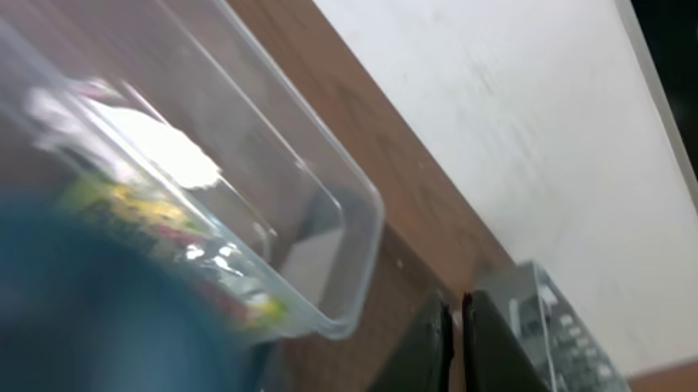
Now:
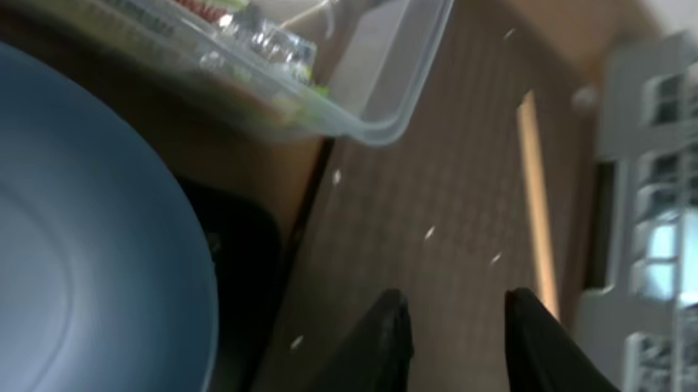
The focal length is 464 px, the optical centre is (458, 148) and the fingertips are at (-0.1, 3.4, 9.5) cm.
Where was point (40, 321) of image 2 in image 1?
out of view
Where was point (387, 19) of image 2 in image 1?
[323, 246]
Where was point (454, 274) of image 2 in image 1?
out of view
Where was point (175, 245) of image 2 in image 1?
out of view
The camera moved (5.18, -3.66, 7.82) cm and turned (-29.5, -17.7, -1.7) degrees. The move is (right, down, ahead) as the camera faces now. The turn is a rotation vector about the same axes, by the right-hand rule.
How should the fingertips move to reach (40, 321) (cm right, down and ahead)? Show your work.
Same point in image 1: out of view, so can't triangulate
Estimated depth ≈ 17.9 cm
Right of the camera ≈ -16.3 cm
Down from the camera ≈ 6.8 cm
From the fingertips = (right, down, depth) - fingertips = (-16.3, 6.8, 17.9) - (-0.1, 3.4, 9.5) = (-16.2, 3.4, 8.4) cm
Between the fingers? no
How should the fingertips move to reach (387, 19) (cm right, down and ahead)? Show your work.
Same point in image 1: (323, 246)
Lens distortion: small
With the camera's turn undone = (323, 246) rotated by (29.5, 17.7, 1.7) degrees = (472, -2)
Shift in x = 472 - 387 = 85 px
Pixels from centre = 472 - 458 = 14 px
Depth = (focal length × move right - pixels from centre × move ahead) / shift = (464 × 5.18 - 14 × 7.82) / 85 = (2403.52 - 109.48) / 85 = 2294.04 / 85 = 27.0 cm
Right of the camera = (x - centre x) × depth / focal length = (387 - 458) × 27.0 / 464 = -4.1 cm
Down from the camera = (y - centre y) × depth / focal length = (19 - 148) × 27.0 / 464 = -7.5 cm
From the fingertips = (right, down, depth) - fingertips = (-4.1, -7.5, 27.0) - (-0.1, 3.4, 9.5) = (-4.0, -10.9, 17.5) cm
Between the fingers? no
